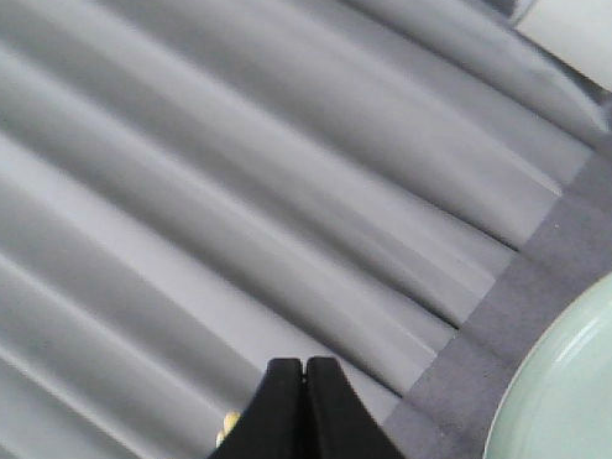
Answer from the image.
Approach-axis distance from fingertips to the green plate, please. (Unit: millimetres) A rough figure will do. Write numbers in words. One hundred ninety-five millimetres
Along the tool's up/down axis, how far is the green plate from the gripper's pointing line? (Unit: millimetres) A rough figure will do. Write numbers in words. Down one hundred fifty-two millimetres
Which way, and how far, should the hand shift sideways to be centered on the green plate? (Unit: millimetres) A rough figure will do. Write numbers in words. Right one hundred seventy-two millimetres
